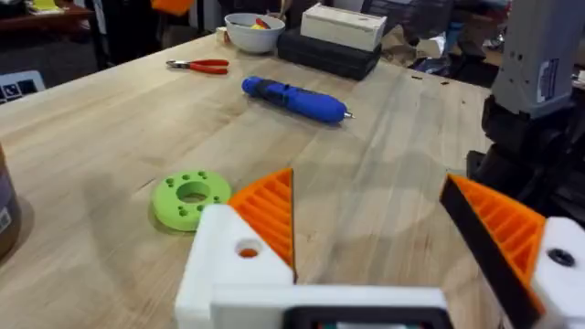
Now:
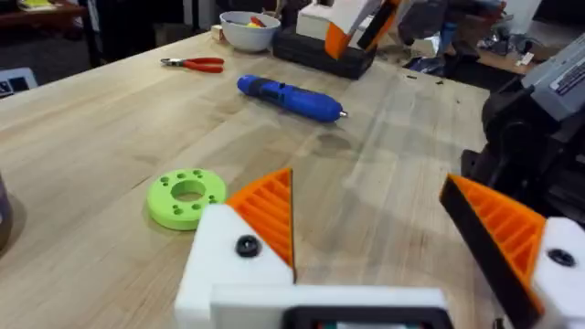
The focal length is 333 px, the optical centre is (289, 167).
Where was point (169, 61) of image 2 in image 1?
[174, 63]
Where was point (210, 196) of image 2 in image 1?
[215, 198]
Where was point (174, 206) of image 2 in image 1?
[179, 208]
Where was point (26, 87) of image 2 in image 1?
[35, 90]
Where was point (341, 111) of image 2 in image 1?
[345, 112]
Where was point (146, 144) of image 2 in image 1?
[152, 146]
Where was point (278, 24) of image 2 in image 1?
[282, 25]
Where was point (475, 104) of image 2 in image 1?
[481, 104]
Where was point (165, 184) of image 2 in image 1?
[171, 185]
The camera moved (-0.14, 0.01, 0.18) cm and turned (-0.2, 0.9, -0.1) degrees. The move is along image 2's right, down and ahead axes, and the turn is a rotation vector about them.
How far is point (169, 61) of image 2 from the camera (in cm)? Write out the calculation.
Match in image 1: (174, 63)
Lens distortion: small
Corrected for the turn = (174, 63) rotated by (0.2, -0.9, 0.1) degrees = (168, 61)
Parallax in x = 168 - 169 = -1 px, too small to triangulate
Estimated depth ~ 72.1 cm
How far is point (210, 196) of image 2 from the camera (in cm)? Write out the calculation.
Match in image 1: (215, 198)
Lens distortion: small
Corrected for the turn = (215, 198) rotated by (0.2, -0.9, 0.1) degrees = (209, 197)
Parallax in x = 209 - 210 = -1 px, too small to triangulate
Estimated depth ~ 37.9 cm
